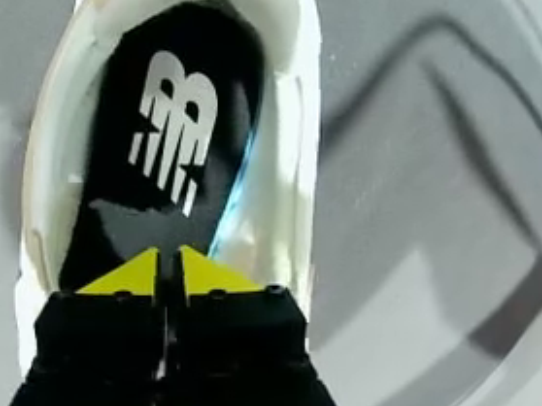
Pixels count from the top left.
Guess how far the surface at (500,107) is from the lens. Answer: Around 25.1 cm.
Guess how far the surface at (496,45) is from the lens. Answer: Around 23.5 cm.
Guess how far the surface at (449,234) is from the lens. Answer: Around 26.9 cm.
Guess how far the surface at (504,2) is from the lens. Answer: Around 22.8 cm.
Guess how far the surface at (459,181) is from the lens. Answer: Around 25.6 cm.
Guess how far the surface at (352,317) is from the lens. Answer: Around 26.5 cm.
